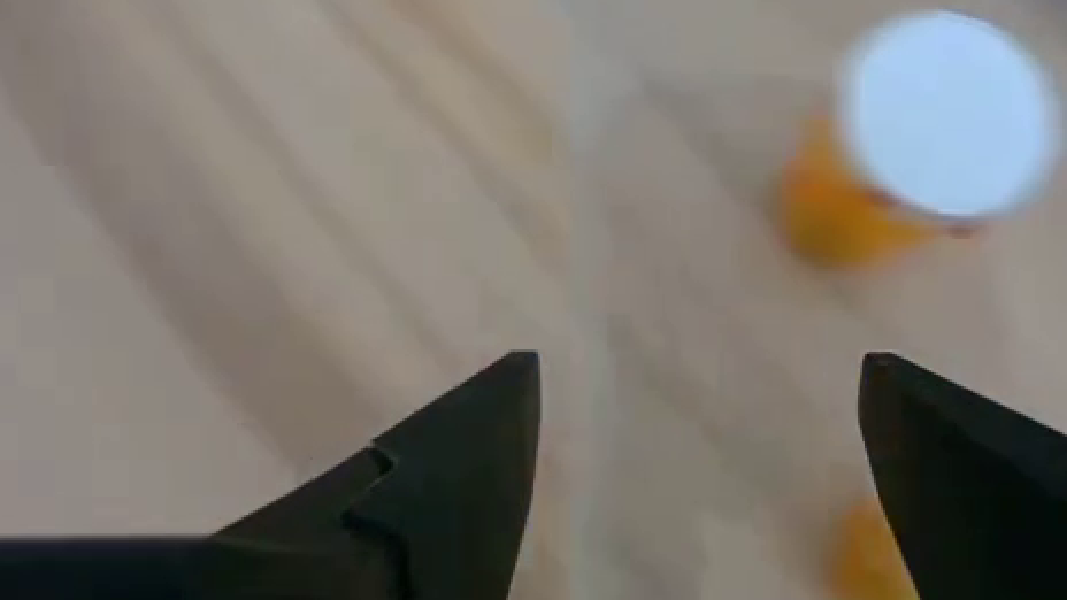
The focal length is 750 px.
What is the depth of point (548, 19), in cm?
22.7
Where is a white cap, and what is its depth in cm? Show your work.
Position in the image: (948, 100)
Endpoints: (844, 63), (1052, 167)
Size in pixels = √((1052 − 844)² + (167 − 63)²) = 233 px
Physical size ≈ 4.8 cm
Distance from the camera = focal length × physical size / size in pixels = 750 × 4.8 / 233 = 15.5 cm
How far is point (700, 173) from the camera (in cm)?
22.4
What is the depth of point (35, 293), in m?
0.204
